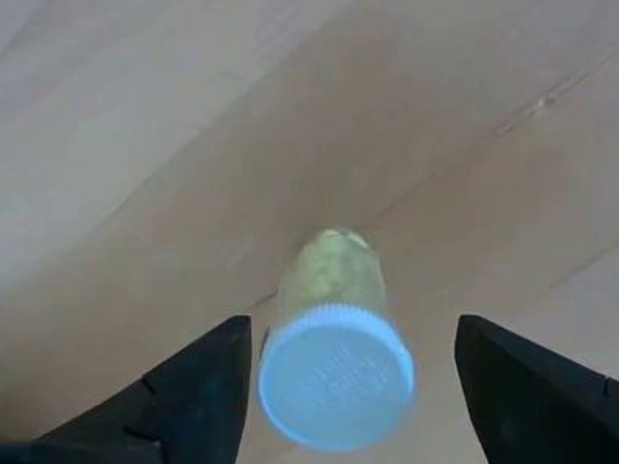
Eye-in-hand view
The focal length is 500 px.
Range to the surface at (377, 272)?
[A] 2.9cm
[B] 28.0cm
[C] 6.1cm
[D] 13.1cm
Answer: D
Give me the depth of the surface at (329, 457).
[A] 29.2cm
[B] 16.6cm
[C] 89.5cm
[D] 51.1cm
Answer: B
Say the depth of the surface at (360, 308).
[A] 12.5cm
[B] 18.1cm
[C] 8.6cm
Answer: C
The surface at (436, 110) from the surface at (487, 165), distance? (in centimetres)
Answer: 2.0cm.
